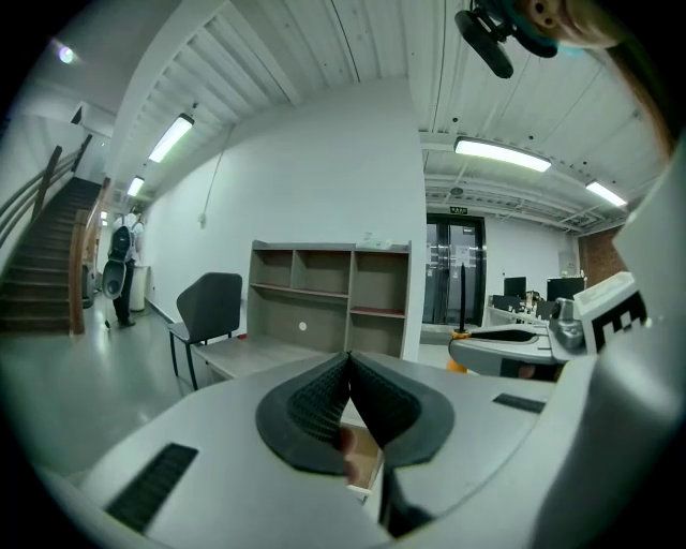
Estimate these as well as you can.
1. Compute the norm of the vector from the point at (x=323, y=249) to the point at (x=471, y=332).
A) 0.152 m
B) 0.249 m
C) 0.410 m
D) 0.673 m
D)
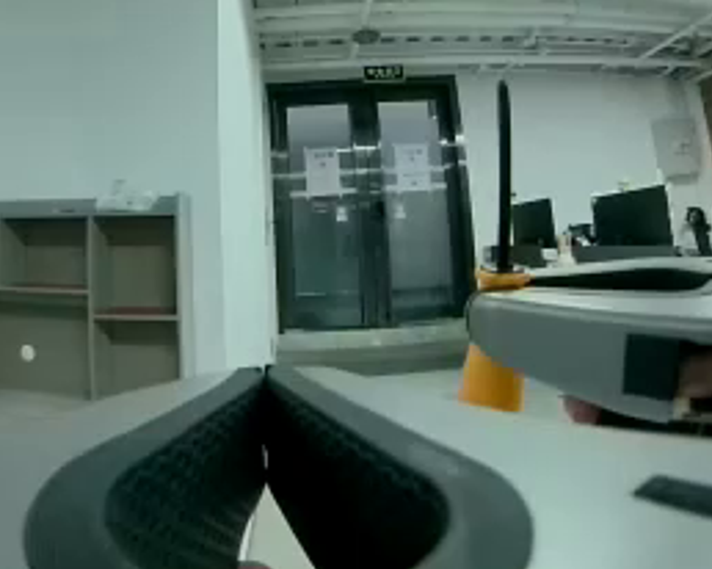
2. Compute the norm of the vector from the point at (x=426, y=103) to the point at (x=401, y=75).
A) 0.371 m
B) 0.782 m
B)
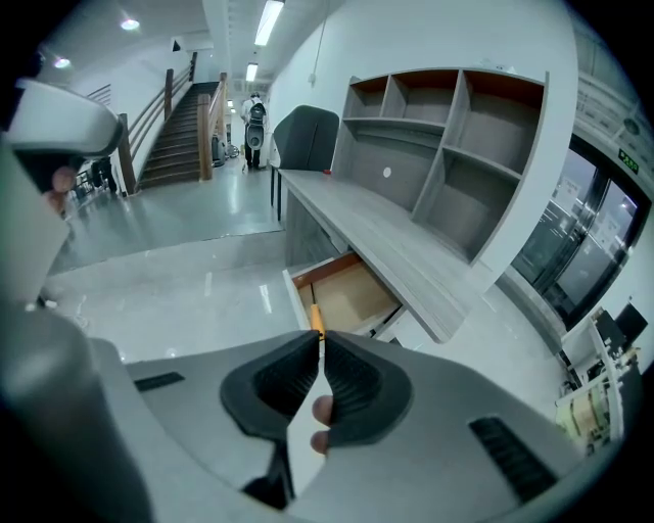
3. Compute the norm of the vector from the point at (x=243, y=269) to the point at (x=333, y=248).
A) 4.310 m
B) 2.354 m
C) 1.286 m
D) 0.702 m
D)
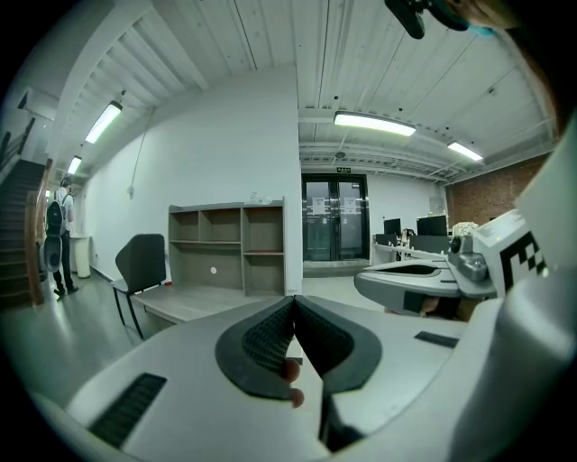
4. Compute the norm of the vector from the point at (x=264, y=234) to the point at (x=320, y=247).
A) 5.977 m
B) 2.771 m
B)
